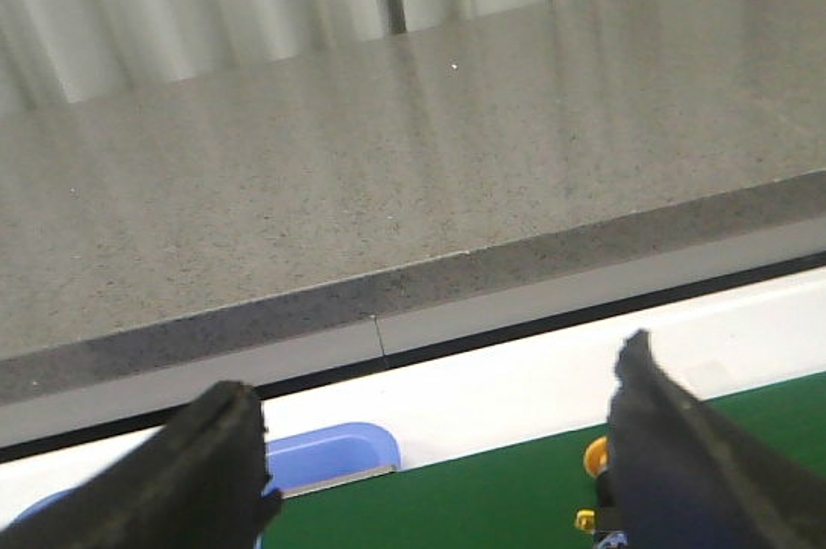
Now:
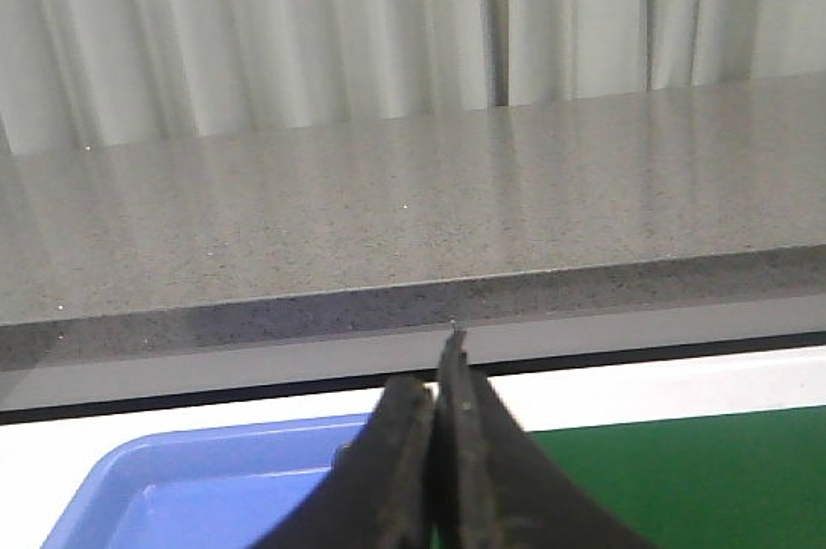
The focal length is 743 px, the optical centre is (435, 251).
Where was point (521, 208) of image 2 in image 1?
[431, 170]
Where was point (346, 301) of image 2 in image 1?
[253, 312]
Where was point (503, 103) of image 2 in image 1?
[400, 30]
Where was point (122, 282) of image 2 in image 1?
out of view
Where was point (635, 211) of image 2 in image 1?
[550, 162]
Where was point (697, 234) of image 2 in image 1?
[616, 187]
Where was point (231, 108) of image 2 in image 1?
[100, 66]
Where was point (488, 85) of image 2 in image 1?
[382, 12]
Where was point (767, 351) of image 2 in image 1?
[695, 296]
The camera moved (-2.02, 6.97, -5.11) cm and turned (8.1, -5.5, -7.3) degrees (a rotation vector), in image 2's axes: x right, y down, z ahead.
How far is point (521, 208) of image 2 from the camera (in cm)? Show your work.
Match in image 1: (431, 170)
Lens distortion: small
Corrected for the turn = (431, 170) rotated by (-8.1, 5.5, 7.3) degrees = (506, 280)
Shift in y = 280 − 208 = 72 px
Pixels from centre = 280 − 251 = 29 px
Depth = (focal length × move down − pixels from centre × move ahead) / shift = (743 × 6.97 − 29 × (-5.11)) / 72 = (5178.71 − (-148.19)) / 72 = 5326.9 / 72 = 74.0 cm
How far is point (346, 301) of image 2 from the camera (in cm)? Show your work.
Match in image 1: (253, 312)
Lens distortion: small
Corrected for the turn = (253, 312) rotated by (-8.1, 5.5, 7.3) degrees = (311, 398)
Shift in y = 398 − 301 = 97 px
Pixels from centre = 398 − 251 = 147 px
Depth = (focal length × move down − pixels from centre × move ahead) / shift = (743 × 6.97 − 147 × (-5.11)) / 97 = (5178.71 − (-751.17)) / 97 = 5929.88 / 97 = 61.1 cm
